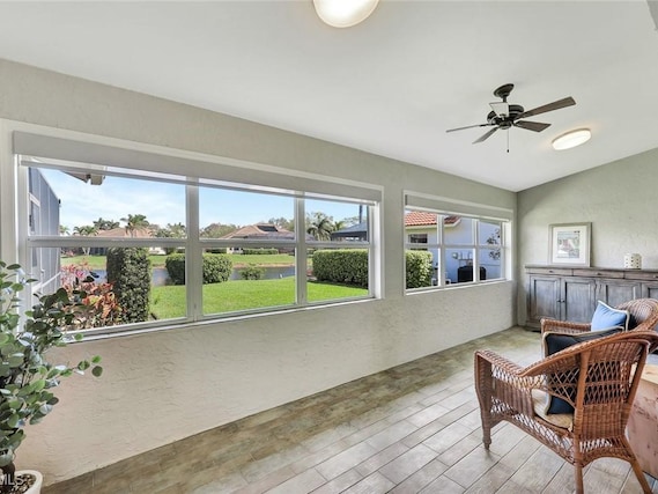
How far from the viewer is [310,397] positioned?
9.33 feet

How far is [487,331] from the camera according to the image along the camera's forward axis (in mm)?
4913

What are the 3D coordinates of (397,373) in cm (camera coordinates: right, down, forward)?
(74, 138, 342)

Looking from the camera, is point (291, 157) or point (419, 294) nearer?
point (291, 157)

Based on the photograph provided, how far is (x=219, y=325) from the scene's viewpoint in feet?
7.76

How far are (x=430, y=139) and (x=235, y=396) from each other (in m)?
3.02

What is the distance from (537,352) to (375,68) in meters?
4.01

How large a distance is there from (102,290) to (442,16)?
8.76 ft

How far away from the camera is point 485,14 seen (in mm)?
1744

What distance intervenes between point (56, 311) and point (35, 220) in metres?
0.82

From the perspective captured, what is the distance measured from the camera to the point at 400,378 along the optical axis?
3270mm

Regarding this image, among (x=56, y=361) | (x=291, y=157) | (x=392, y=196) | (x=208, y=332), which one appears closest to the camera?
(x=56, y=361)

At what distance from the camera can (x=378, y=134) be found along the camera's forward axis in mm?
3002

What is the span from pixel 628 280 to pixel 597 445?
3.64 metres

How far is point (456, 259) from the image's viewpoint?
185 inches

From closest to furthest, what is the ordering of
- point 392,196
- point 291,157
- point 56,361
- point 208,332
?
point 56,361 < point 208,332 < point 291,157 < point 392,196

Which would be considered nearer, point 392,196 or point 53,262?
point 53,262

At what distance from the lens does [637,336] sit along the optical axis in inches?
62.4

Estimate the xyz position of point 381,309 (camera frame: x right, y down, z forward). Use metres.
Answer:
(0.57, 0.70, 3.46)

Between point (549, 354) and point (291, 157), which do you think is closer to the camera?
point (549, 354)

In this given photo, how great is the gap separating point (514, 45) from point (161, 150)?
242 cm

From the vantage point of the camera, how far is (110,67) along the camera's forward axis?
1.78 m

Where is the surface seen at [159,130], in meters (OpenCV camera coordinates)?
(-1.20, -0.82, 2.12)
